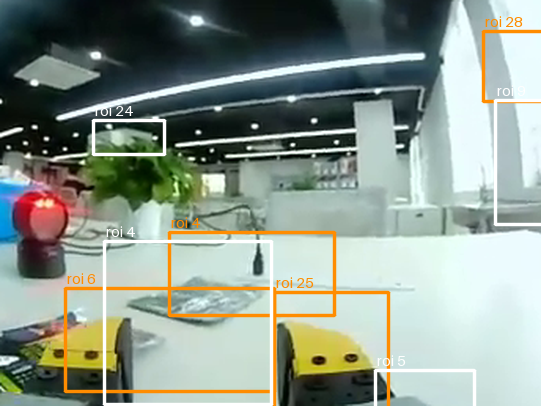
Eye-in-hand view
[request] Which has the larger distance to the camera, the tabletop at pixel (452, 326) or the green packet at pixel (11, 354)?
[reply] tabletop
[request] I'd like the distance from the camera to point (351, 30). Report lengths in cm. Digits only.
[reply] 332.0
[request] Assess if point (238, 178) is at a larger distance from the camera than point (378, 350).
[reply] yes
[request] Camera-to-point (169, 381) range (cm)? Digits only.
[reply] 20.5
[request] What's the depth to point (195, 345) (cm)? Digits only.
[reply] 27.1
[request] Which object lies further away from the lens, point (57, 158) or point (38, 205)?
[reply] point (57, 158)
